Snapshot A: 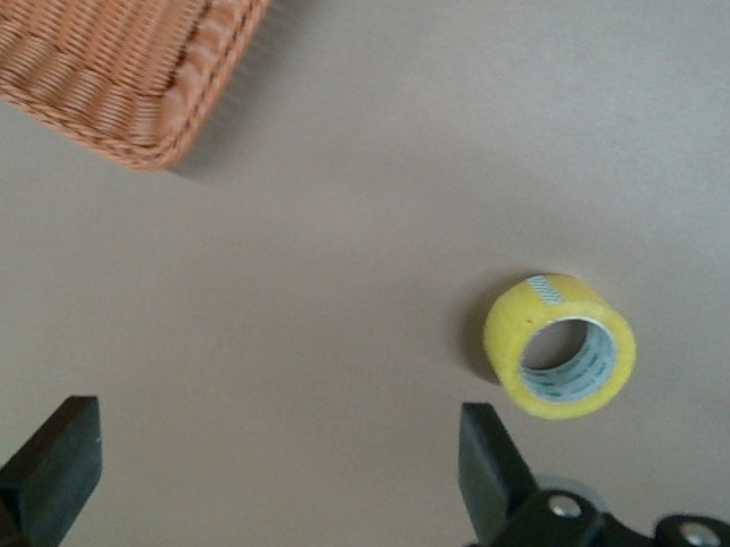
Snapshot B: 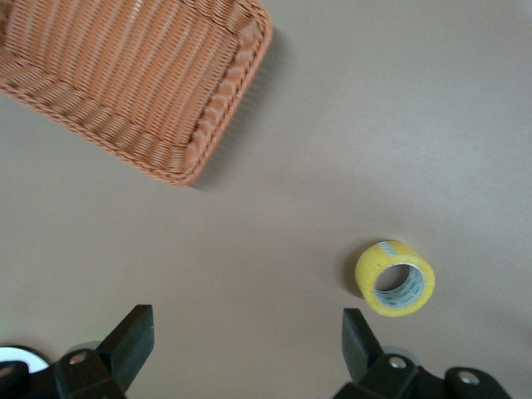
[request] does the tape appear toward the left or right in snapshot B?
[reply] right
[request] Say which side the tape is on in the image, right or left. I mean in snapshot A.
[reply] right
